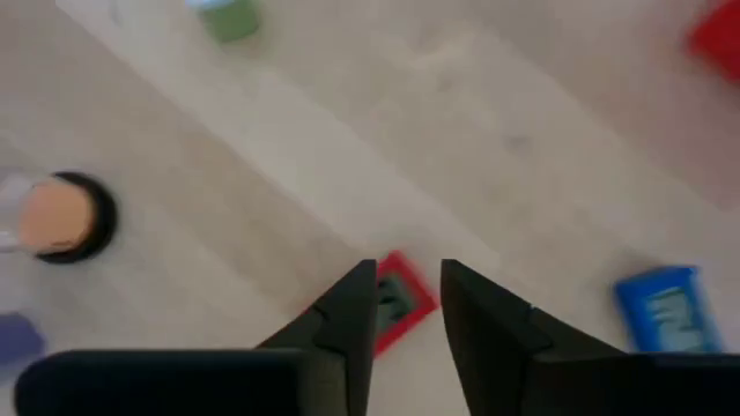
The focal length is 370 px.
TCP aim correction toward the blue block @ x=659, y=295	Right: 0.13 metres and down: 0.05 metres.
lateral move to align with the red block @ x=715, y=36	Right: 0.17 metres.
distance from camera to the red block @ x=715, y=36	0.20 metres.
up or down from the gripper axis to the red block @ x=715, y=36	Up.
